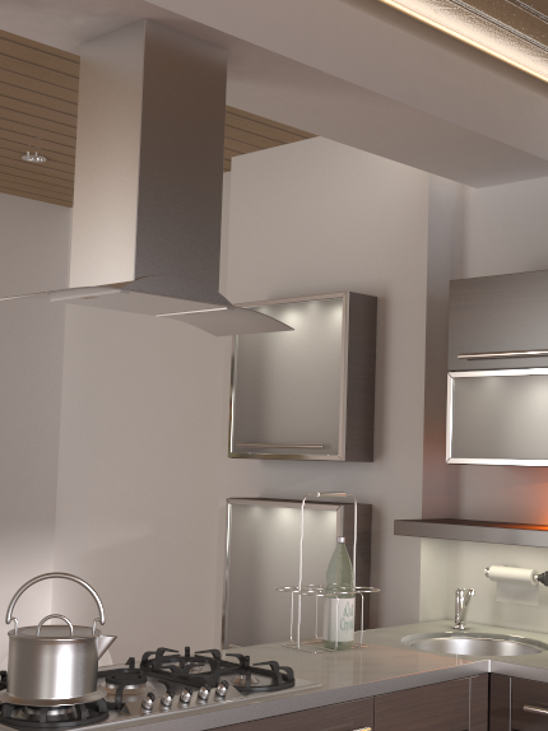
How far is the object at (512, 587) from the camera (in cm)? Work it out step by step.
Opposite edges: (488, 577), (538, 582)
Actual size ≈ 16.7 cm
Size in pixels = √((538 − 488)² + (582 − 577)²) = 50 px
Focal length ≈ 1130 px
Distance = focal length × actual size / size in pixels = 1130 × 16.7 / 50 = 377.4 cm
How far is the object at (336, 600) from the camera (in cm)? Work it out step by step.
Opposite edges: (340, 537), (337, 649)
Actual size ≈ 32.7 cm
Size in pixels = √((340 − 337)² + (649 − 537)²) = 112 px
Distance = focal length × actual size / size in pixels = 1130 × 32.7 / 112 = 329.9 cm
